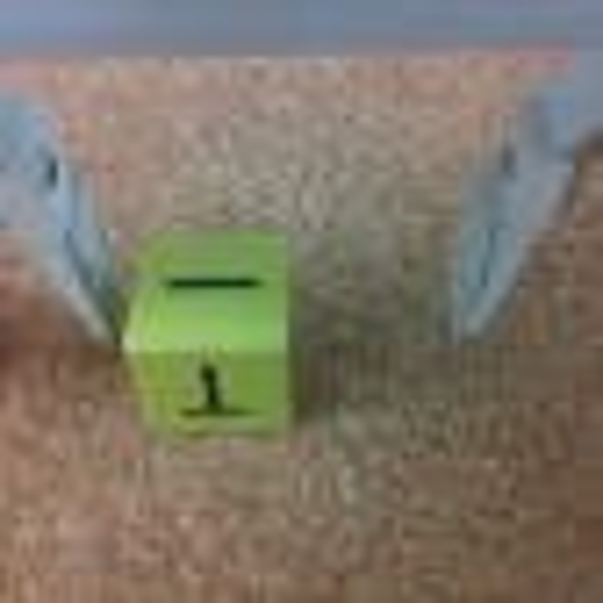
Q: Point (463, 82) is how far from the camera?
A: 0.276 meters.
Q: Give the depth of point (183, 183) relative to the camera.
A: 0.242 meters.
Q: What's the distance to point (362, 111) from the camera position?
A: 0.266 meters.
Q: What's the depth to point (226, 470)?
A: 0.177 meters.
